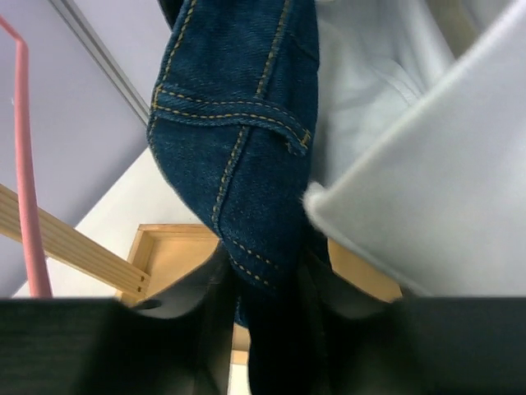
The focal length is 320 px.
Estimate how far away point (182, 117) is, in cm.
11.5
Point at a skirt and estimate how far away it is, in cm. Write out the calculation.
Pixel: (238, 123)
Edge pixels: (147, 133), (309, 149)
Size in pixels = √((309 - 147)² + (149 - 133)²) = 163 px
Actual size ≈ 6.1 cm
Depth = focal length × actual size / size in pixels = 320 × 6.1 / 163 = 12.0 cm
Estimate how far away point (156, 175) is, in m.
0.803
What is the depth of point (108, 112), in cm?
77.1
